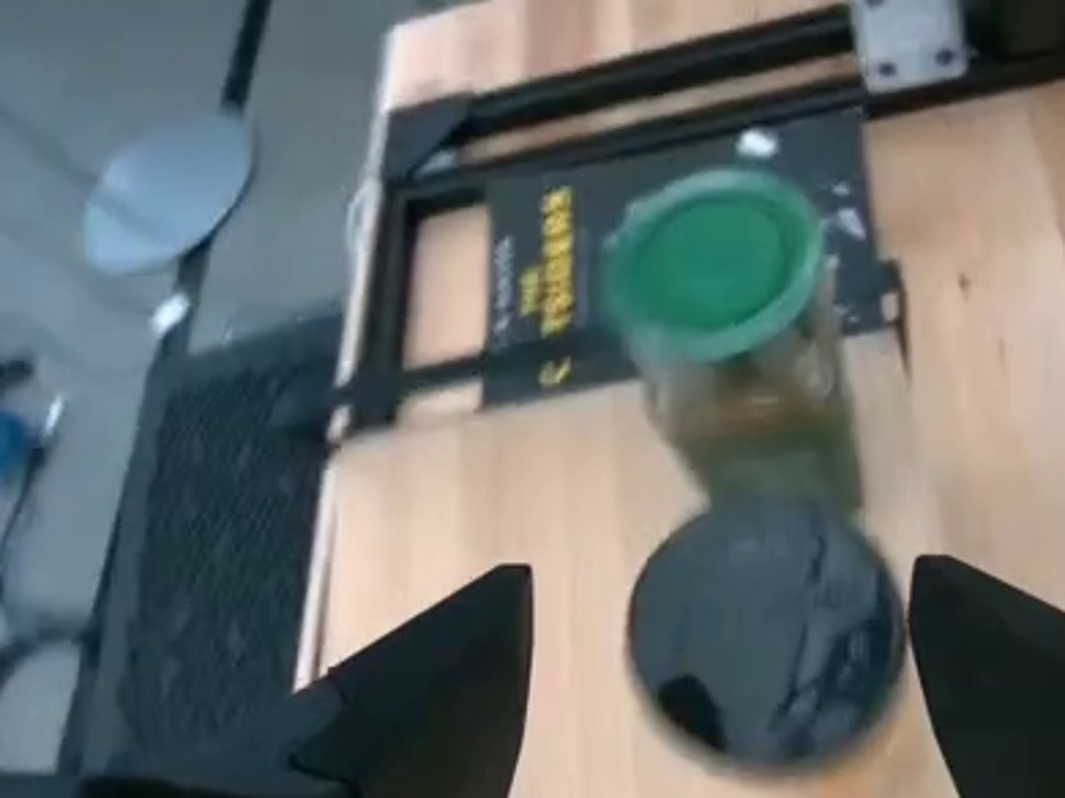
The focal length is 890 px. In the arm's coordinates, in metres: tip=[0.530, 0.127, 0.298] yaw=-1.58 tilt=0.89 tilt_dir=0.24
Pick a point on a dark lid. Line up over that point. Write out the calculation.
Dark lid: pixel (765, 610)
Spot straight below the gripper: (855, 776)
Error right in the picture: about -0.003 m
Error up in the picture: about 0.010 m
Picture right, in the arm's axes = (cos(yaw), sin(yaw)) = (cos(-1.58), sin(-1.58)) = (-0.009, -1.000)
Picture up, in the arm's axes = (-sin(yaw), cos(yaw)) = (1.000, -0.009)
Move = error right * picture right + error up * picture up = -0.003 * (-0.009, -1.000) + 0.010 * (1.000, -0.009) = (0.010, 0.003) m
Goal = tip + move = (0.530, 0.127) + (0.010, 0.003) = (0.540, 0.130) m
Distance to move = sqrt(0.010^2 + 0.003^2) = 0.010 m
Lined up before moving (within 0.02 m)? 0.010 < 0.02, so yes
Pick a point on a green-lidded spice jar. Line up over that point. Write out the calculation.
Green-lidded spice jar: pixel (716, 258)
Spot straight below the gripper: (855, 776)
Error right in the picture: about -0.007 m
Error up in the picture: about 0.080 m
Picture right, in the arm's axes = (cos(yaw), sin(yaw)) = (cos(-1.58), sin(-1.58)) = (-0.009, -1.000)
Picture up, in the arm's axes = (-sin(yaw), cos(yaw)) = (1.000, -0.009)
Move = error right * picture right + error up * picture up = -0.007 * (-0.009, -1.000) + 0.080 * (1.000, -0.009) = (0.080, 0.006) m
Goal = tip + move = (0.530, 0.127) + (0.080, 0.006) = (0.610, 0.133) m
Distance to move = sqrt(0.080^2 + 0.006^2) = 0.080 m
Lined up before moving (within 0.02 m)? 0.080 >= 0.02, so no
